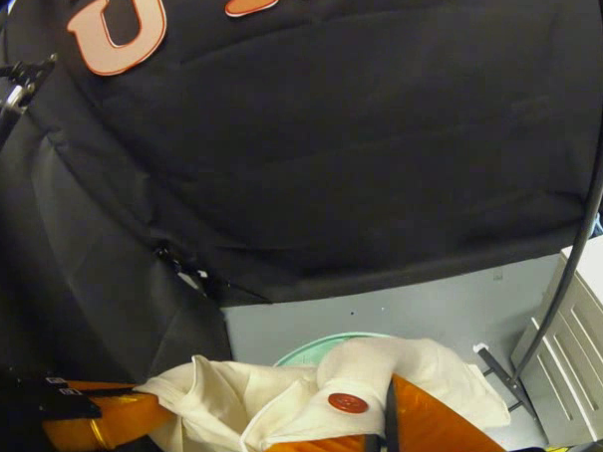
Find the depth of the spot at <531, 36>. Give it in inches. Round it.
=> 22 inches
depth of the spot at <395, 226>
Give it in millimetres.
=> 994 millimetres
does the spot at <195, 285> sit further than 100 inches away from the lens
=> nope
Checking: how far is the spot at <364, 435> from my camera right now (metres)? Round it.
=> 0.08 metres
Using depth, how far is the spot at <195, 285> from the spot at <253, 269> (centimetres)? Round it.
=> 28 centimetres
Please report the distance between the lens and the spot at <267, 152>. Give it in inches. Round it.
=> 34 inches
